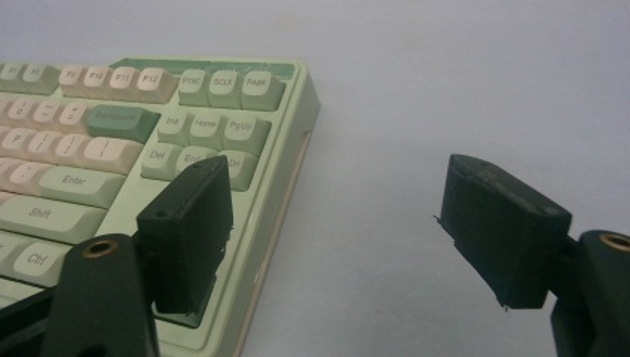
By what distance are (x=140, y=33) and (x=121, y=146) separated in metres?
0.177

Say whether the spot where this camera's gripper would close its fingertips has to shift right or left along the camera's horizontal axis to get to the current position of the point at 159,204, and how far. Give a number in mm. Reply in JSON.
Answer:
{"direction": "left", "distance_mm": 44}

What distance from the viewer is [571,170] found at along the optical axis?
6.05 inches

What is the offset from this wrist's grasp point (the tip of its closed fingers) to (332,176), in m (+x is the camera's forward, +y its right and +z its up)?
(0.064, 0.001, 0.008)

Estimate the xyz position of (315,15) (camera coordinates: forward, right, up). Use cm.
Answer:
(25.7, 0.1, 13.0)

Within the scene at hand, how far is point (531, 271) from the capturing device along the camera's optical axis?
0.072 metres

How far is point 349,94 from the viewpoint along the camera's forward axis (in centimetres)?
20.6

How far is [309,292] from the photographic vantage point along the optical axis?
5.74 inches

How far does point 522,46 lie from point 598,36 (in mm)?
44

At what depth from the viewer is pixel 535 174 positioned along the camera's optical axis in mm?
156

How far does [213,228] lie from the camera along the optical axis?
0.087 m

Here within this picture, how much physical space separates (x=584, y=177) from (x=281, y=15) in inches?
9.20

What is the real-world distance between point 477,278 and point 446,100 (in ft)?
0.341

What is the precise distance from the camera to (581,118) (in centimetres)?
16.8

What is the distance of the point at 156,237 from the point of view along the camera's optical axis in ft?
0.225

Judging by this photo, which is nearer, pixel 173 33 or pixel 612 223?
pixel 612 223

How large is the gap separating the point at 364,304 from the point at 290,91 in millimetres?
109

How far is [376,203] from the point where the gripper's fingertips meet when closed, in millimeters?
57

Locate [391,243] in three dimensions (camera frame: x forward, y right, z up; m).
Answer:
(0.152, 0.036, -0.030)

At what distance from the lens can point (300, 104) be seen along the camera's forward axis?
0.173 m

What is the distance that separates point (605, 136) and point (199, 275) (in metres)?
0.197

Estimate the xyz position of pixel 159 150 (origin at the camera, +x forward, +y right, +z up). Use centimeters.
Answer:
(15.4, -7.4, 1.3)

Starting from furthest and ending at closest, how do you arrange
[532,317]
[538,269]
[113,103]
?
[113,103], [532,317], [538,269]

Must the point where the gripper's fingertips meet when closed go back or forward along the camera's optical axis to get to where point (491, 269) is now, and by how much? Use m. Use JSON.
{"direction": "back", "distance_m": 0.032}

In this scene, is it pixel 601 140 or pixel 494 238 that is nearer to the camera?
pixel 494 238

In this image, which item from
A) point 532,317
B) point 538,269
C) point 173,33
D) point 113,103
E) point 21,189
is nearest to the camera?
point 538,269
